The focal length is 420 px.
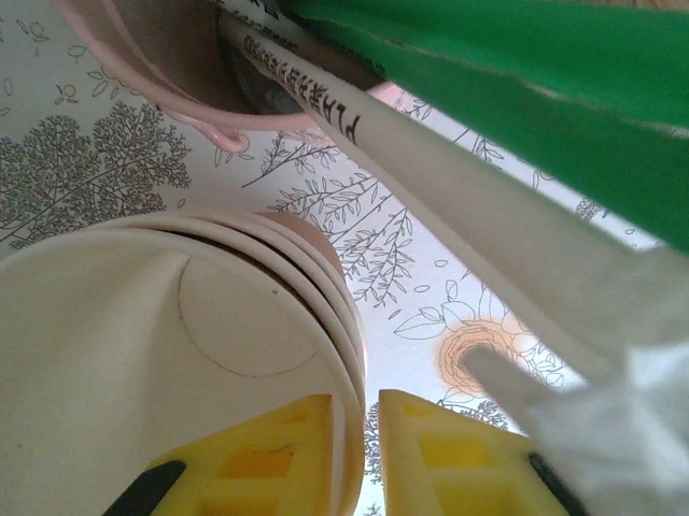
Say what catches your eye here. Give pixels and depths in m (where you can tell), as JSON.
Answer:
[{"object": "wrapped straw", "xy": [431, 161], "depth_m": 0.049}, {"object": "pink cup", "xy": [162, 75]}]

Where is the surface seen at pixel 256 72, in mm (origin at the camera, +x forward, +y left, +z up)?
(181, 40, 81)

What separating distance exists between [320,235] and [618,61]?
0.510ft

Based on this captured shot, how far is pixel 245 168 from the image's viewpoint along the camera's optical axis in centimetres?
19.9

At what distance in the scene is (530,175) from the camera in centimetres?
19.3

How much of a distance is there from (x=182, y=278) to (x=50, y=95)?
0.391ft

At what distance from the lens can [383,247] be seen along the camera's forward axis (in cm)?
20.5

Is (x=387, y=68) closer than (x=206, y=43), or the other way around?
(x=387, y=68)

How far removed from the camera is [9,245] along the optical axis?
8.44 inches

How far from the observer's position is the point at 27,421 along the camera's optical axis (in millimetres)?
97

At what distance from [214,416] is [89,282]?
0.07 meters

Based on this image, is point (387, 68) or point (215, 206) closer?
point (387, 68)

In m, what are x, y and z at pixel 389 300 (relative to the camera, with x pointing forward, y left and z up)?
(0.210, -0.020, -0.021)

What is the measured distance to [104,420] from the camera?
11.5cm

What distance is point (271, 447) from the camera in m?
0.07

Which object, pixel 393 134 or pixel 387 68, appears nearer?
pixel 393 134

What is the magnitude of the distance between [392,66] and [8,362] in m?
0.10

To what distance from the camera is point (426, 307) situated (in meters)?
0.21
